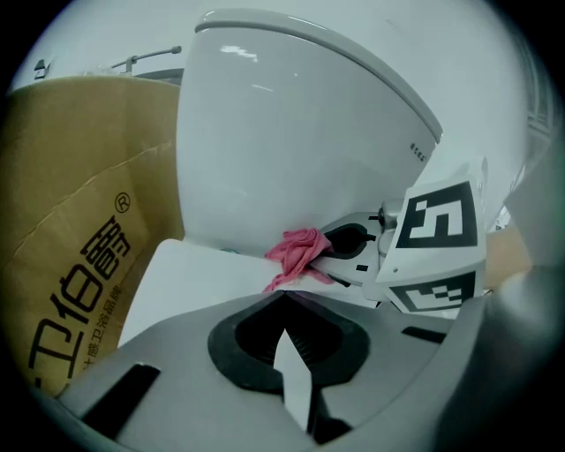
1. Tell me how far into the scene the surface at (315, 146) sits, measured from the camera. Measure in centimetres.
Around 13.0 cm.
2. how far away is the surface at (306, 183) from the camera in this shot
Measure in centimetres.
15.7 cm, roughly.
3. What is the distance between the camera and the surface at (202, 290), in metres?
That's 0.140 m.
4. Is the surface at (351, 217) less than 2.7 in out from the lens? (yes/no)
no
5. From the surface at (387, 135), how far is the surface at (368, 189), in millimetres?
Close to 73 mm.
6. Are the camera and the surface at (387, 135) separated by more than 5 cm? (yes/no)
yes
